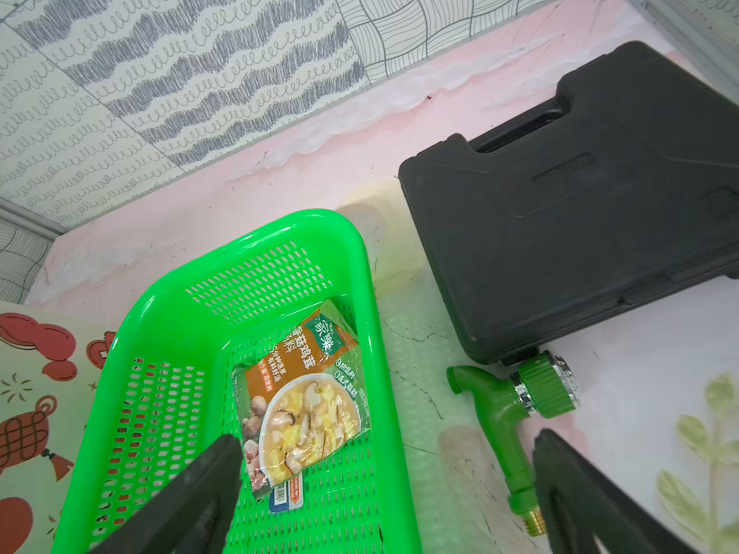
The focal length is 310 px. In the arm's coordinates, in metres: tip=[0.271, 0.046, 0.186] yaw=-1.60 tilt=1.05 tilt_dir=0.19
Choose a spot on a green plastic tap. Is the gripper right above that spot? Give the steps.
Green plastic tap: pixel (539, 389)
Spot straight below the gripper: (465, 462)
Offset right in the image ≈ 0.059 m
Offset up in the image ≈ 0.039 m
Image right, in the arm's axes = (cos(yaw), sin(yaw)) = (cos(-1.60), sin(-1.60)) = (-0.029, -1.000)
Image up, in the arm's axes = (-sin(yaw), cos(yaw)) = (1.000, -0.029)
Move = offset right * image right + offset up * image up = 0.059 * (-0.029, -1.000) + 0.039 * (1.000, -0.029) = (0.037, -0.060) m
Goal = tip + move = (0.271, 0.046) + (0.037, -0.060) = (0.308, -0.014) m
Length of the move = sqrt(0.037^2 + (-0.060)^2) = 0.070 m
Lined up (within 0.02 m)? 0.070 >= 0.02, so no
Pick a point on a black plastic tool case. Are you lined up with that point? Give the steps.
Black plastic tool case: pixel (634, 191)
Spot straight below the gripper: (465, 462)
Offset right in the image ≈ 0.141 m
Offset up in the image ≈ 0.147 m
Image right, in the arm's axes = (cos(yaw), sin(yaw)) = (cos(-1.60), sin(-1.60)) = (-0.029, -1.000)
Image up, in the arm's axes = (-sin(yaw), cos(yaw)) = (1.000, -0.029)
Move = offset right * image right + offset up * image up = 0.141 * (-0.029, -1.000) + 0.147 * (1.000, -0.029) = (0.143, -0.145) m
Goal = tip + move = (0.271, 0.046) + (0.143, -0.145) = (0.414, -0.099) m
Length of the move = sqrt(0.143^2 + (-0.145)^2) = 0.204 m
Lined up (within 0.02 m)? 0.204 >= 0.02, so no
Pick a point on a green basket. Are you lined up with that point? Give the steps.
Green basket: pixel (212, 316)
Spot straight below the gripper: (465, 462)
Offset right in the image ≈ -0.248 m
Offset up in the image ≈ 0.128 m
Image right, in the arm's axes = (cos(yaw), sin(yaw)) = (cos(-1.60), sin(-1.60)) = (-0.029, -1.000)
Image up, in the arm's axes = (-sin(yaw), cos(yaw)) = (1.000, -0.029)
Move = offset right * image right + offset up * image up = -0.248 * (-0.029, -1.000) + 0.128 * (1.000, -0.029) = (0.135, 0.244) m
Goal = tip + move = (0.271, 0.046) + (0.135, 0.244) = (0.406, 0.290) m
Length of the move = sqrt(0.135^2 + 0.244^2) = 0.279 m
Lined up (within 0.02 m)? 0.279 >= 0.02, so no
